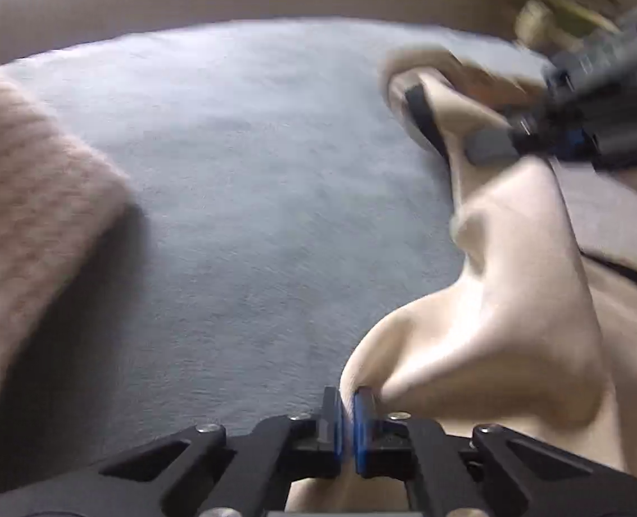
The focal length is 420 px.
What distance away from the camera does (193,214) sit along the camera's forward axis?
0.774 feet

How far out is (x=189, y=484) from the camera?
0.232ft

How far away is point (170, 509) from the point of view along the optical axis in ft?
0.201

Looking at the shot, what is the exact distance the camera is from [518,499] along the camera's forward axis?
0.060 meters

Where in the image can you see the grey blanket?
(251, 184)

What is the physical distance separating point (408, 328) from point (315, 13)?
136.7 cm

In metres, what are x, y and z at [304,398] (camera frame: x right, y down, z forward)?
(-0.006, 0.058, 0.168)

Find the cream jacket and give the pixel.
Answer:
[499, 331]

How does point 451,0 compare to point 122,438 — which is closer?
point 122,438

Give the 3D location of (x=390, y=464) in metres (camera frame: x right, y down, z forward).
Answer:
(0.017, 0.050, 0.093)

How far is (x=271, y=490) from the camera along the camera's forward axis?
0.233 ft

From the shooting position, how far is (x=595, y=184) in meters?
0.351

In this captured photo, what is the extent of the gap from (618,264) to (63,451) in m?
0.363

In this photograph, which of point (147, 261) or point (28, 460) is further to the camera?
point (147, 261)

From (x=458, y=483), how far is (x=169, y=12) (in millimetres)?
1371

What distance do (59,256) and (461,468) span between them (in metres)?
0.195

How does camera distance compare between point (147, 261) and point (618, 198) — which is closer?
point (147, 261)

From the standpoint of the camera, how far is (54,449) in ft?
0.468

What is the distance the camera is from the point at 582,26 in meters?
1.157
